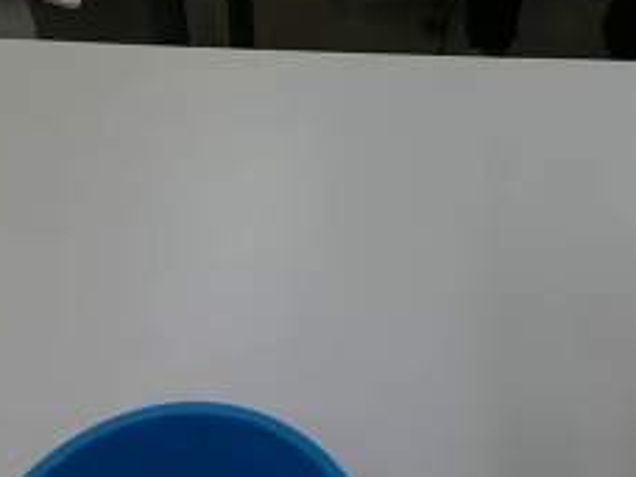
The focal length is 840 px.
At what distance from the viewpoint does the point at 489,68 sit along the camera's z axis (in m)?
0.682

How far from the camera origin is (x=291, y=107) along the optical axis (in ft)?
2.131

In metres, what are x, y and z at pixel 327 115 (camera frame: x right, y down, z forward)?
(0.008, -0.094, 0.642)

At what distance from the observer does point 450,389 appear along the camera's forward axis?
473mm

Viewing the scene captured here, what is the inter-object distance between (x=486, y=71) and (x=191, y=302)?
12.56 inches

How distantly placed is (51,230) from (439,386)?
0.896 ft

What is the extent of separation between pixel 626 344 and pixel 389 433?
148 mm

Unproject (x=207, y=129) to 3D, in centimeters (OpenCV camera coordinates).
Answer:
(-8.3, -8.2, 63.2)

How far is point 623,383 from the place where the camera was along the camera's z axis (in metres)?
0.475

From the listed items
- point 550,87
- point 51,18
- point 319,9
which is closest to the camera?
point 550,87

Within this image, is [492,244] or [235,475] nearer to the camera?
[235,475]

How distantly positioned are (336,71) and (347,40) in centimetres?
117.6

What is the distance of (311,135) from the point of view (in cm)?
62.7

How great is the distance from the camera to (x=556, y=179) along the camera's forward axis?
58.9 centimetres

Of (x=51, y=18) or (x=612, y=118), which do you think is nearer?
(x=612, y=118)

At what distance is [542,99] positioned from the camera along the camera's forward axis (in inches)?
25.67

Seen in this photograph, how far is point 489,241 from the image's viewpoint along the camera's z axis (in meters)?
0.550

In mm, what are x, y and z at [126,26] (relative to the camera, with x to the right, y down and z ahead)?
(-345, -384, 1507)

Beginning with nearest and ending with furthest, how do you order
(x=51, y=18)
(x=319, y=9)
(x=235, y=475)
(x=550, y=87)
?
(x=235, y=475)
(x=550, y=87)
(x=51, y=18)
(x=319, y=9)

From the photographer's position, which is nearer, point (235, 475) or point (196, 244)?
point (235, 475)

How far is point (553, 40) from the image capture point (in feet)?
6.057

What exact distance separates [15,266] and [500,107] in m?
0.369

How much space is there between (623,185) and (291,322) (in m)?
0.250
